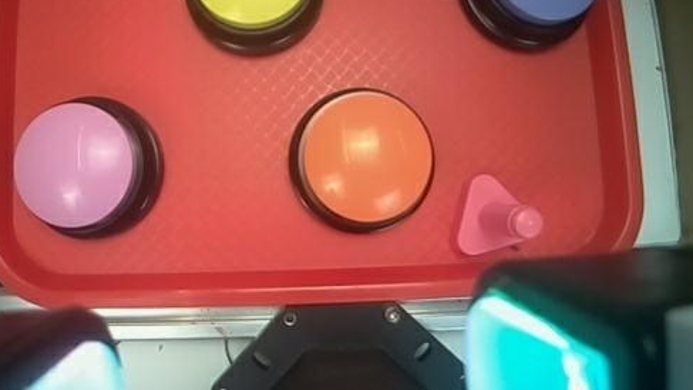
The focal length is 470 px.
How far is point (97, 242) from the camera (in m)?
0.29
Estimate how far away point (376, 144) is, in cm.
26.1
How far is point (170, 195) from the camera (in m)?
0.29
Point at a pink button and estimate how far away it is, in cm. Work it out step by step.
Pixel: (76, 164)
Opposite edges: (30, 209), (119, 121)
Size in the image = sqrt((119 - 30)^2 + (209 - 121)^2) = 125 px
Actual size ≈ 7.0 cm
Depth = focal length * actual size / size in the image = 470 * 7.0 / 125 = 26.3 cm
